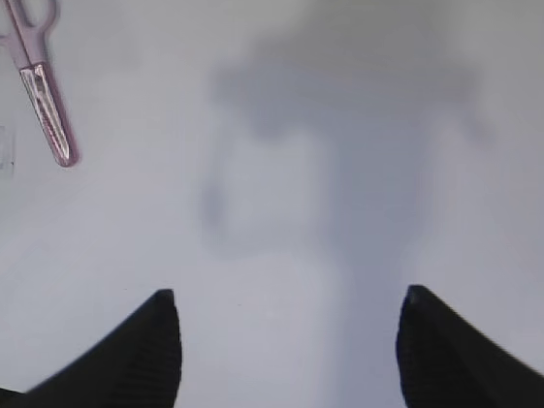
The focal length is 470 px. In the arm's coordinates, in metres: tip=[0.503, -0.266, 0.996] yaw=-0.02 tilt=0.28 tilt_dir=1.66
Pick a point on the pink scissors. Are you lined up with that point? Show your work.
Pink scissors: pixel (32, 78)
Going straight down, the gripper lands at: (290, 193)
Gap right in the picture ≈ -0.170 m
Gap up in the picture ≈ 0.076 m
Picture right, in the arm's axes = (cos(yaw), sin(yaw)) = (cos(-0.02), sin(-0.02)) = (1.000, -0.020)
Picture up, in the arm's axes = (-sin(yaw), cos(yaw)) = (0.020, 1.000)
Move = gap right × picture right + gap up × picture up = -0.170 × (1.000, -0.020) + 0.076 × (0.020, 1.000) = (-0.168, 0.079) m
New position = tip + move = (0.503, -0.266) + (-0.168, 0.079) = (0.335, -0.187) m
Distance to move = √((-0.168)² + 0.079²) = 0.186 m
Lined up (within 0.02 m)? 0.186 ≥ 0.02, so no
